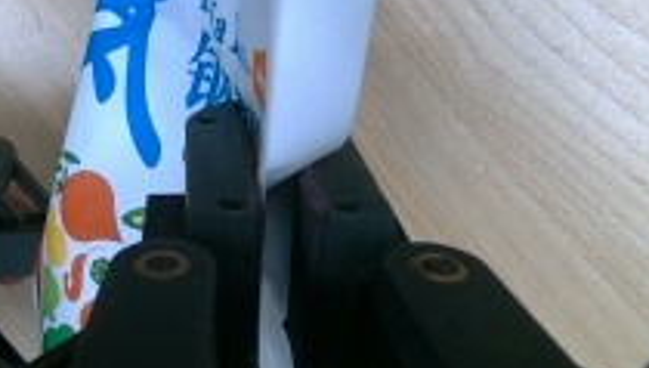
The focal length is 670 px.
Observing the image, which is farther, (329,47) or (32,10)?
(32,10)

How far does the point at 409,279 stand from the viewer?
0.075 m

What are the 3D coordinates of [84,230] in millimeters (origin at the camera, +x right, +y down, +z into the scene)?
(-44, 9, 120)

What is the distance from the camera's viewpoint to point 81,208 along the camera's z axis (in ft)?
0.391

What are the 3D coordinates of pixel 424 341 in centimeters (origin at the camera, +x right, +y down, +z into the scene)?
(0.9, 1.5, 6.7)

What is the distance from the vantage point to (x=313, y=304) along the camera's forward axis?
3.24 inches

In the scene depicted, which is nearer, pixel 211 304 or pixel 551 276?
pixel 211 304

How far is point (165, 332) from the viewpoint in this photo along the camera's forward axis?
0.062 m

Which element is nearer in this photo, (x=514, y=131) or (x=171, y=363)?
(x=171, y=363)

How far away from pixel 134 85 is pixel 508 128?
0.165 metres

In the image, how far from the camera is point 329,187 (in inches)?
3.34

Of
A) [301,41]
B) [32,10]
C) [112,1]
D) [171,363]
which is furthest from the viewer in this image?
[32,10]

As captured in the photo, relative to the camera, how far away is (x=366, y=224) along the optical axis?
0.261 feet

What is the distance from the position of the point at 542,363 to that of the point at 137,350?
0.036m

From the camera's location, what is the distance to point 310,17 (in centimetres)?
8.3

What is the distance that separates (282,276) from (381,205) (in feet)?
0.068

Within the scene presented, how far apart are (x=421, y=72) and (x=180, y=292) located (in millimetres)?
190

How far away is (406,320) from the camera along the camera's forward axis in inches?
2.78

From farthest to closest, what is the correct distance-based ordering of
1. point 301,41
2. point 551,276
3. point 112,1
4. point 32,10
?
point 551,276
point 32,10
point 112,1
point 301,41

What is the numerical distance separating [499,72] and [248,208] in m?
0.185

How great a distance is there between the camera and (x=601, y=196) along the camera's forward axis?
0.253m

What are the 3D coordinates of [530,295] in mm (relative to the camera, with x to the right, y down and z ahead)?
(71, 39, 257)

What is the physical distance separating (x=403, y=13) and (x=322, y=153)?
16.2 cm
